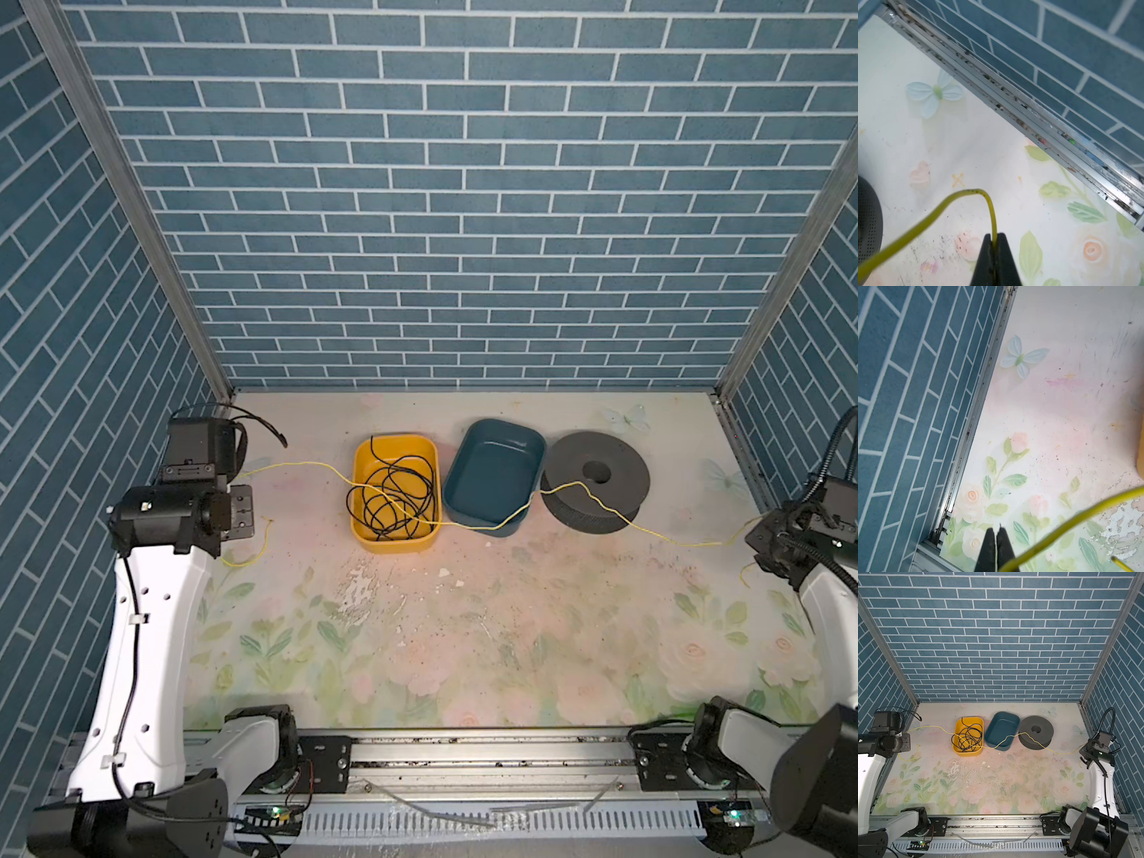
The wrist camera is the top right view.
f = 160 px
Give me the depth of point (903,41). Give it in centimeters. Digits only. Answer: 33.1
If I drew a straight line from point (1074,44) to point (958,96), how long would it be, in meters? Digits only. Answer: 0.193
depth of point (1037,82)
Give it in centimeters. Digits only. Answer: 25.6
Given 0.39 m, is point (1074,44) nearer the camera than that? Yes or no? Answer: yes
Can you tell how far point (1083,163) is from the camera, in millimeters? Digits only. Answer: 253
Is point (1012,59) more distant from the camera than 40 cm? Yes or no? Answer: no
